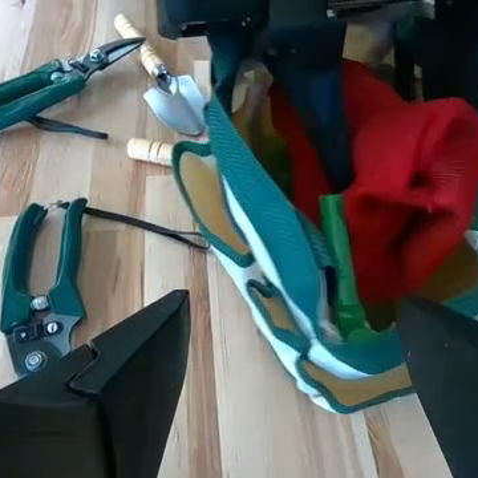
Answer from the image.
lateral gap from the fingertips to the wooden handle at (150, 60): left 11.1 centimetres
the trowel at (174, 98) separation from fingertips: 33.4 centimetres
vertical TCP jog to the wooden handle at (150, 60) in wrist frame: up 8.0 centimetres
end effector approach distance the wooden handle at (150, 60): 34.7 centimetres
